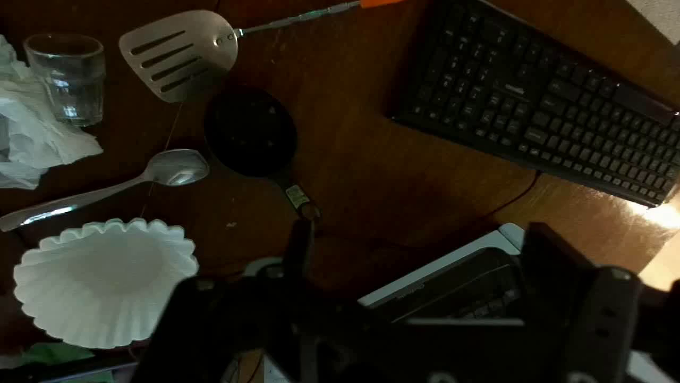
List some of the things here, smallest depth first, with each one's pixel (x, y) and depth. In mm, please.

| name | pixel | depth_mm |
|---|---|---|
| clear drinking glass | [70, 68] | 299 |
| white plastic bag | [32, 142] | 317 |
| metal slotted spatula | [179, 56] | 339 |
| metal spoon | [180, 167] | 375 |
| small black frying pan | [247, 130] | 388 |
| black keyboard | [482, 78] | 407 |
| white scalloped bowl | [109, 284] | 417 |

